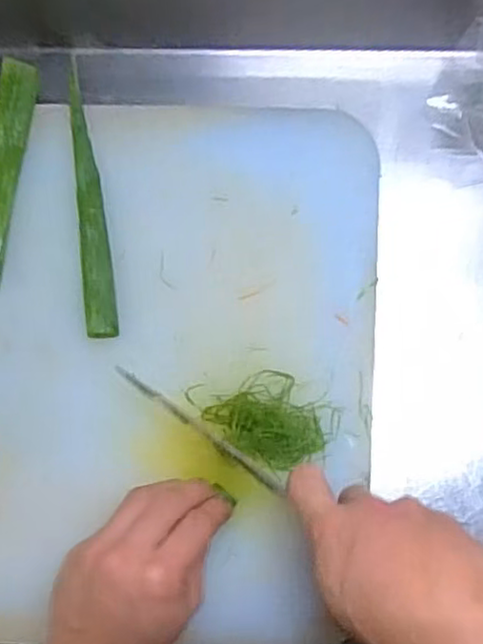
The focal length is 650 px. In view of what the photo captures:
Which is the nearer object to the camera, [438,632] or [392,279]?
[438,632]

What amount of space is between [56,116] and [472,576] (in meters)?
0.367

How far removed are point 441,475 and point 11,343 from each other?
29.8 centimetres

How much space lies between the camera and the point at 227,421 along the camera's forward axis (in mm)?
409

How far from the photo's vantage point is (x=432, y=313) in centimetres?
46.4

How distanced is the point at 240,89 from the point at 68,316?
0.186 metres

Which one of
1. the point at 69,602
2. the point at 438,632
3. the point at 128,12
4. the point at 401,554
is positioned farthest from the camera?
the point at 128,12

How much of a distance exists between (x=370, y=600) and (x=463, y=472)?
178 mm

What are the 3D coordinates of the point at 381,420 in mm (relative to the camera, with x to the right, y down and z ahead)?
(96, 69, 448)

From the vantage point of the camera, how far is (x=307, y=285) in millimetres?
433

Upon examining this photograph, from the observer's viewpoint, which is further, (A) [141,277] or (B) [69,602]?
(A) [141,277]

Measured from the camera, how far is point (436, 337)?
46.1 cm

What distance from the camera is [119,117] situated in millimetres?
461

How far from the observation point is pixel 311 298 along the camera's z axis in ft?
1.415

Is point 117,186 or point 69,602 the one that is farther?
point 117,186

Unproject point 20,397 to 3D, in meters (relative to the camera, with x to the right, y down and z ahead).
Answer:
(-0.142, 0.050, 0.420)

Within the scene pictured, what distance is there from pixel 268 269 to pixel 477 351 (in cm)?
15.5

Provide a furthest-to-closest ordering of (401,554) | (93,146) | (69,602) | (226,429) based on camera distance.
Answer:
(93,146) → (226,429) → (69,602) → (401,554)

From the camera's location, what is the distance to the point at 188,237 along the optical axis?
1.448ft

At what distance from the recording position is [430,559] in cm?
28.5

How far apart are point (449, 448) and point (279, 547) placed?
0.138 m

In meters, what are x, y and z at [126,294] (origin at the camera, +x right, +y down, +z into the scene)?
(-0.073, -0.013, 0.430)

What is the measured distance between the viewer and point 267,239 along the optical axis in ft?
1.441
